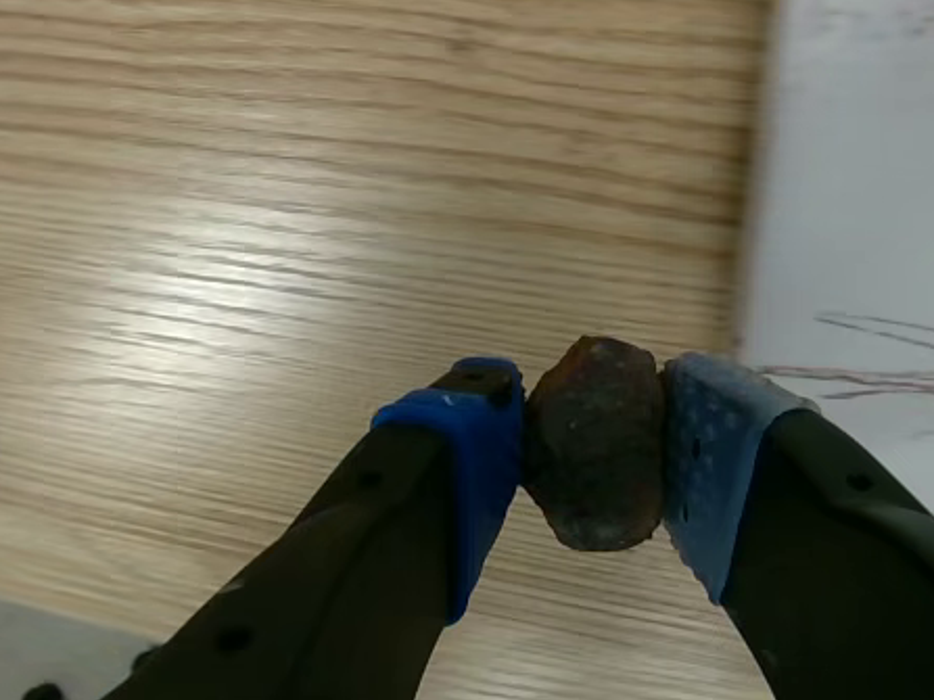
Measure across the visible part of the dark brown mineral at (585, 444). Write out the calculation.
True size ≈ 2.2 cm
Opposite edges: (525, 444), (663, 444)
Size in the image = 663 − 525 = 138 px
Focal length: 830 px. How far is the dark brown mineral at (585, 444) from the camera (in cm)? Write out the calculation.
Depth = focal length × true size / size in the image = 830 × 2.2 / 138 = 13.2 cm
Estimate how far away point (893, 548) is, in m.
0.083
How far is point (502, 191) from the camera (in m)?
0.126
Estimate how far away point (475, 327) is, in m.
0.140
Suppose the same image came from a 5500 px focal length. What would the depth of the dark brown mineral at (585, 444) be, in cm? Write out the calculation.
Depth = focal length × true size / size in the image = 5500 × 2.2 / 138 = 87.7 cm
